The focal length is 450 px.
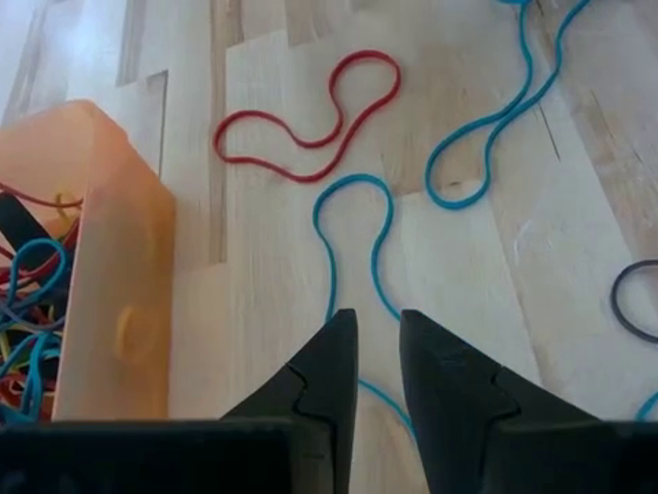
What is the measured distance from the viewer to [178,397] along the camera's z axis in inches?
8.19

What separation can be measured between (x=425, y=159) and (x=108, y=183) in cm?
14.6

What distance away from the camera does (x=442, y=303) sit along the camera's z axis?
0.613ft

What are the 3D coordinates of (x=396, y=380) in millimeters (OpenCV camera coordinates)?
(28, 55, 181)

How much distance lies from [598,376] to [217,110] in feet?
0.794

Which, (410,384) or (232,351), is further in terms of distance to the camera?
(232,351)

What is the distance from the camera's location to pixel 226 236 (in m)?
0.235

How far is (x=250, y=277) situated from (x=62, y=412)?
9.7 centimetres

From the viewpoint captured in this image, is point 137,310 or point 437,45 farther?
point 437,45

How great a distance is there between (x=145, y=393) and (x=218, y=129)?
0.153 meters

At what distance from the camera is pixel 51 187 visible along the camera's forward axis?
25.0 centimetres

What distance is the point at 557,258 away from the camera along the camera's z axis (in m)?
0.180

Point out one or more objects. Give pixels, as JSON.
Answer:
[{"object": "teal band", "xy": [355, 235]}]

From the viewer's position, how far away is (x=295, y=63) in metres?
0.269

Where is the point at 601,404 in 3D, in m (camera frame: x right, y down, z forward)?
(0.098, 0.056, 0.156)

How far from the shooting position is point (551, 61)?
216 mm

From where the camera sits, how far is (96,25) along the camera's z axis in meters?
0.353

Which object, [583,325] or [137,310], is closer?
[583,325]
